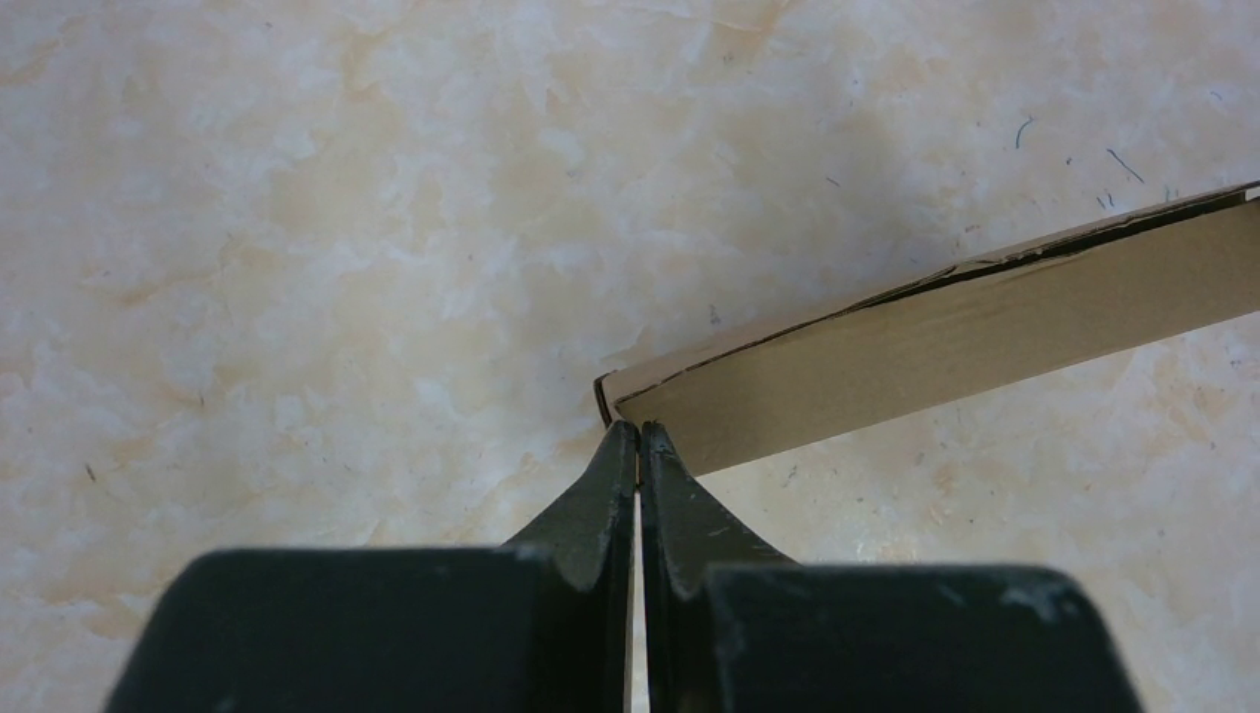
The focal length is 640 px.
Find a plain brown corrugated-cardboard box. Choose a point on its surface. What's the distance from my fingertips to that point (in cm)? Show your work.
Where the fingertips would meet: at (640, 440), depth ≈ 14.9 cm
Plain brown corrugated-cardboard box: at (1135, 278), depth ≈ 16.1 cm
Ahead = object depth - fingertip depth = 16.1 - 14.9 = 1.2 cm
Right of the fingertips ≈ 12.6 cm
Down from the fingertips ≈ -3.9 cm
Total distance = √(ahead² + right² + down²) = √(1.2² + 12.6² + (-3.9)²) = 13.2 cm
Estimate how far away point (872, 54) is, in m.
0.328
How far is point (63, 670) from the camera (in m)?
0.271
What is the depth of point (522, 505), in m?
0.288
